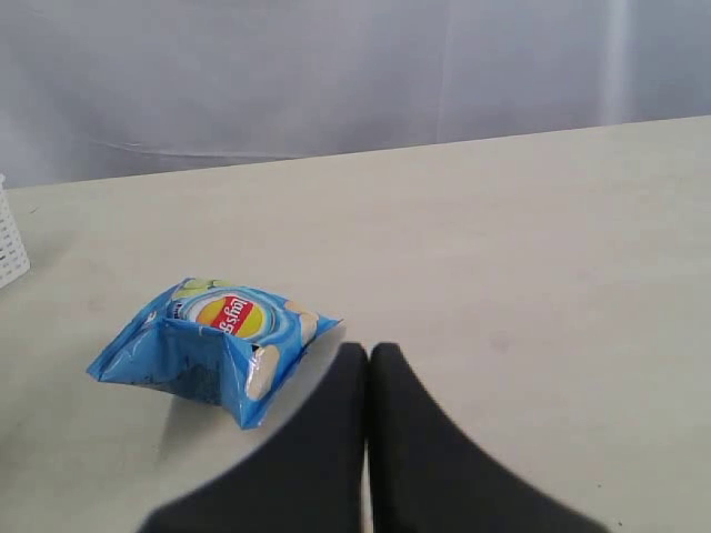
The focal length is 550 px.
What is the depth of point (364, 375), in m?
0.099
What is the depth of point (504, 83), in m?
0.747
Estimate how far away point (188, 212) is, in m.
0.589
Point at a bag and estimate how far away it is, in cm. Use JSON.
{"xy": [212, 339], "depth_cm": 30.8}
